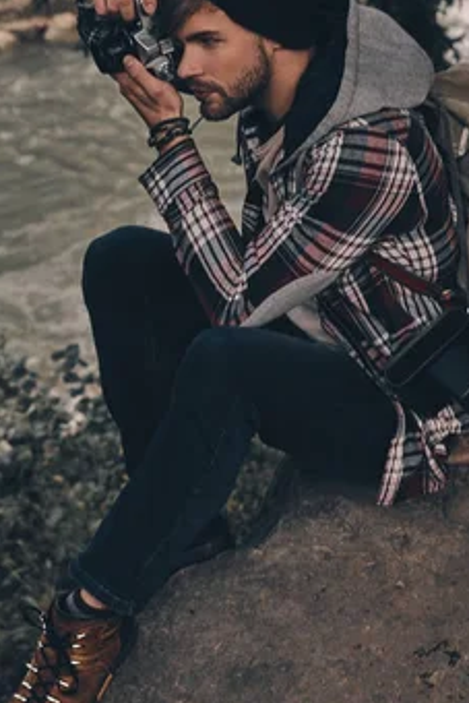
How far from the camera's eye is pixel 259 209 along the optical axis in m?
3.51

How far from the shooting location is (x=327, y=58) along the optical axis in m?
3.20

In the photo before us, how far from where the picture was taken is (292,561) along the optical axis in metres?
3.44

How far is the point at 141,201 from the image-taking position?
12.6 meters

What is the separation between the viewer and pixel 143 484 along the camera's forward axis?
3.22 m

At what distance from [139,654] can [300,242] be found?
3.66ft

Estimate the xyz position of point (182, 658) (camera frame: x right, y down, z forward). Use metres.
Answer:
(-0.12, 0.75, 3.31)

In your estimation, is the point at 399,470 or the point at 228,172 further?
the point at 228,172

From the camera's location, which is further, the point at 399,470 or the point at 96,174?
the point at 96,174

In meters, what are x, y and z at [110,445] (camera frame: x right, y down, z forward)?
(-0.62, 0.47, 6.71)

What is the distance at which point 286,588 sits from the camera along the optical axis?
3.38 meters

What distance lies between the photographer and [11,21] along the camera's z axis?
17547 mm

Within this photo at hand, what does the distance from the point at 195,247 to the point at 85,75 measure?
1342cm

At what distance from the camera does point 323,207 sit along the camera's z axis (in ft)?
10.1

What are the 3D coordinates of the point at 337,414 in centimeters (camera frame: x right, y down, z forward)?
(26, 16, 328)

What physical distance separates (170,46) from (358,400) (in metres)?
0.99

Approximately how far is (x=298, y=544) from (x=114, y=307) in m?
0.80

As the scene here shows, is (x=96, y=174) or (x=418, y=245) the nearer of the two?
(x=418, y=245)

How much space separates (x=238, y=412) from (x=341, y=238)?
50 cm

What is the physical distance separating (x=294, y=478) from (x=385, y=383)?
0.61 m

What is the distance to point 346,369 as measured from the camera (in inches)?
129
